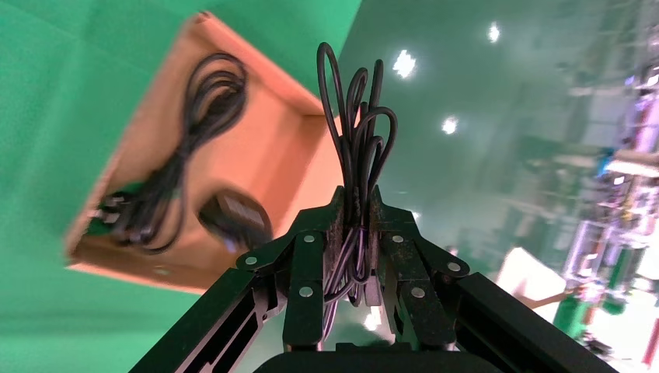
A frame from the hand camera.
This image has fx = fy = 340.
whats closer to the camera the spot at pixel [80, 30] or the box floor located at [280, 155] The spot at pixel [80, 30] is the nearer one.
In this picture, how far from the camera is the mouse located at [236, 221]? I need it in centimetres. Round it. Depth: 39 cm.
Depth check: which is nearer the camera, the spot at pixel [256, 109] or the spot at pixel [631, 202]? The spot at pixel [256, 109] sits closer.
Tell me how far into the scene the spot at pixel [279, 150] sits, measured from the camera. I need it in centimetres. Round it. It's about 44 cm away.
In this picture, how far from the camera is the spot at pixel [50, 259]? I need it in centimetres. Round it. I'd say 30 cm.
